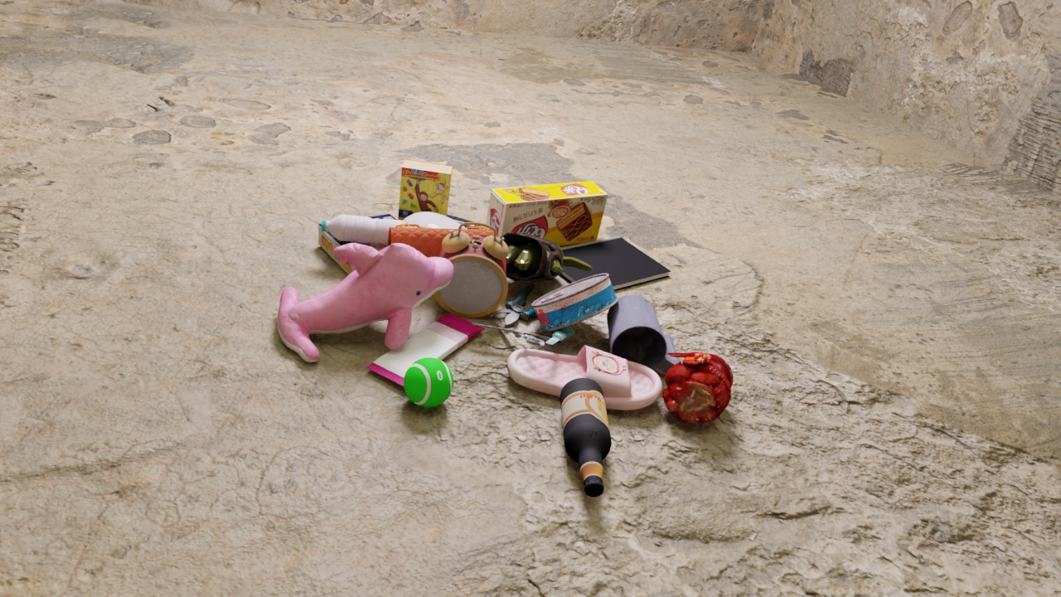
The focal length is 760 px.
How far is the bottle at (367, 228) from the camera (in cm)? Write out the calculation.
Edges: (326, 220), (397, 225)
Physical span across the view ≈ 11.8 cm
Span in pixels = sqrt((397 - 326)^2 + (225 - 220)^2) = 71 px
Distance from the camera = focal length * physical span / span in pixels = 760 * 11.8 / 71 = 126.3 cm
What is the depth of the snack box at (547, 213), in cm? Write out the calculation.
Edges: (487, 221), (604, 213)
Physical span across the view ≈ 22.3 cm
Span in pixels = sqrt((604 - 487)^2 + (221 - 213)^2) = 117 px
Distance from the camera = focal length * physical span / span in pixels = 760 * 22.3 / 117 = 144.9 cm
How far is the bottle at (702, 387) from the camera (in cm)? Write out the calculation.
Edges: (697, 351), (697, 423)
Physical span across the view ≈ 10.0 cm
Span in pixels = 423 - 351 = 72 px
Distance from the camera = focal length * physical span / span in pixels = 760 * 10.0 / 72 = 105.6 cm
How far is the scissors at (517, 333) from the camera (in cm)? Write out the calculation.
Edges: (470, 322), (555, 343)
Physical span across the view ≈ 12.9 cm
Span in pixels = sqrt((555 - 470)^2 + (343 - 322)^2) = 88 px
Distance from the camera = focal length * physical span / span in pixels = 760 * 12.9 / 88 = 111.4 cm
